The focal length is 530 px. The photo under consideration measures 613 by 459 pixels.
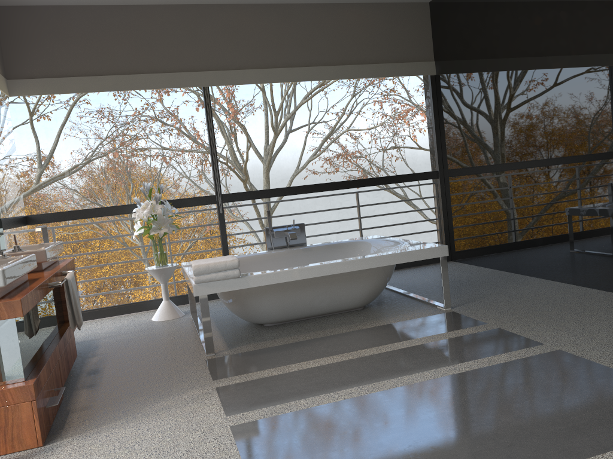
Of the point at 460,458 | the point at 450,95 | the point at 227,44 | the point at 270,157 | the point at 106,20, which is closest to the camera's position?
the point at 460,458

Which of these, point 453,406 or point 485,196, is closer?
point 453,406

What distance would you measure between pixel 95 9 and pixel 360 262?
354 centimetres

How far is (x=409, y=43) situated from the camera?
601 cm

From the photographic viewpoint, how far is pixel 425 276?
555cm

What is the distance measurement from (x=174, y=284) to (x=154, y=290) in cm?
2877

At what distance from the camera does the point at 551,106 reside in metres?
4.47

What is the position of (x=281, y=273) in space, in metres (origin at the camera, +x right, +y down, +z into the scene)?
(-0.18, 0.35, 3.73)

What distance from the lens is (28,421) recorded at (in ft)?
8.10

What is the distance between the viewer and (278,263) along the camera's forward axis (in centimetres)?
487

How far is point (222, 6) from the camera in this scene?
539 centimetres

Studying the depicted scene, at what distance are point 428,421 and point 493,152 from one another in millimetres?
3607

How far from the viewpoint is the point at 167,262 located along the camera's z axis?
490cm

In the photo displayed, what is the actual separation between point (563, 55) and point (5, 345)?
437 centimetres

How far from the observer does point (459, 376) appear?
9.14 feet

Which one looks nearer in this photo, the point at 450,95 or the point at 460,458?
the point at 460,458

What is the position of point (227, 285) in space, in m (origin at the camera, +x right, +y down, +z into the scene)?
(-0.54, 0.42, 3.63)

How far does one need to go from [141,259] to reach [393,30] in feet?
17.4

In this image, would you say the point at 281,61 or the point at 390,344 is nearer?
the point at 390,344

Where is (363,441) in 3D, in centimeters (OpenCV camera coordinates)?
(24, 91, 221)

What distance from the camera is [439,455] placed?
2039 mm

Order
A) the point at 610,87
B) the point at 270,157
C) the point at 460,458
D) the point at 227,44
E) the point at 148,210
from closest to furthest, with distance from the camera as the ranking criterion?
the point at 460,458, the point at 610,87, the point at 148,210, the point at 227,44, the point at 270,157

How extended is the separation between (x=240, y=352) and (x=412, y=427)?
1601 mm
